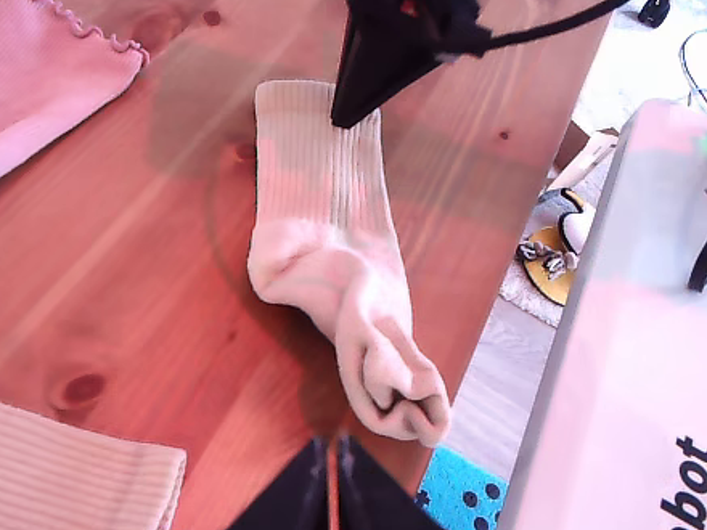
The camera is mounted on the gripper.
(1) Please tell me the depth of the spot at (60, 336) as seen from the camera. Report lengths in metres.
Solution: 0.293 meters
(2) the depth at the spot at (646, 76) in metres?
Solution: 1.919 meters
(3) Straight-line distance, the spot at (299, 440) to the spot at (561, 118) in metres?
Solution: 0.296 meters
